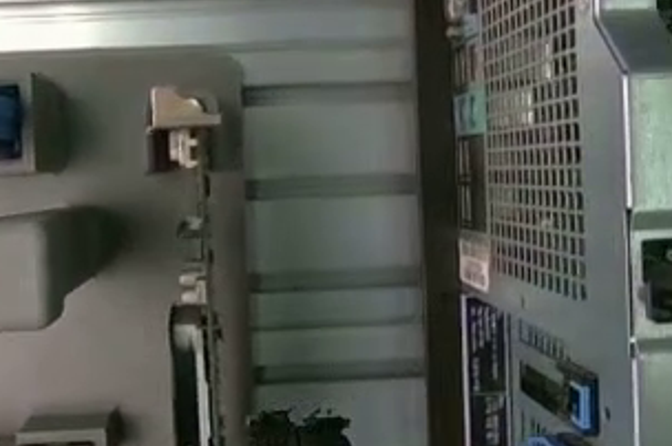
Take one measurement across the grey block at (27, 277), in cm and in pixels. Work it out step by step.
Physical size ≈ 3.0 cm
Edge pixels: (24, 215), (31, 329)
Size in pixels = sqrt((31 - 24)^2 + (329 - 215)^2) = 114 px
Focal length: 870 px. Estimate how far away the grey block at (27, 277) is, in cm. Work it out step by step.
Depth = focal length * physical size / size in pixels = 870 * 3.0 / 114 = 22.9 cm
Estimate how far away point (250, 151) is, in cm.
37.1
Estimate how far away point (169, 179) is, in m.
0.366
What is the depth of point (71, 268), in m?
0.271
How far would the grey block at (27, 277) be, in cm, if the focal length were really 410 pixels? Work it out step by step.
Depth = focal length * physical size / size in pixels = 410 * 3.0 / 114 = 10.8 cm
